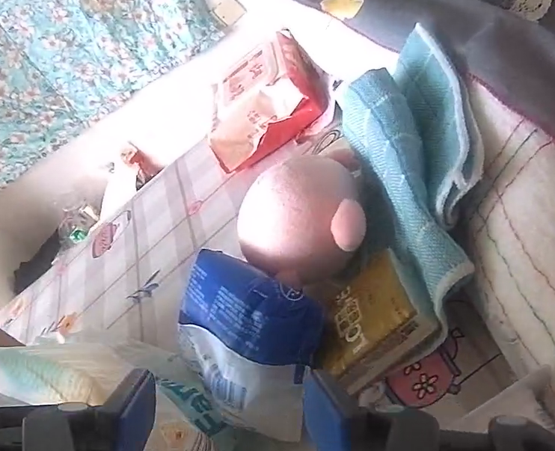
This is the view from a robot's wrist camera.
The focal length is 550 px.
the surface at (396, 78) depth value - 34.4 cm.
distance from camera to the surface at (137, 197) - 71.5 cm.
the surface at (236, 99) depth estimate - 53.9 cm.
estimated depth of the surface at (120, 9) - 171.3 cm.
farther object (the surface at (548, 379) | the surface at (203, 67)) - The surface at (203, 67).
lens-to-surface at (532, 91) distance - 25.5 cm.
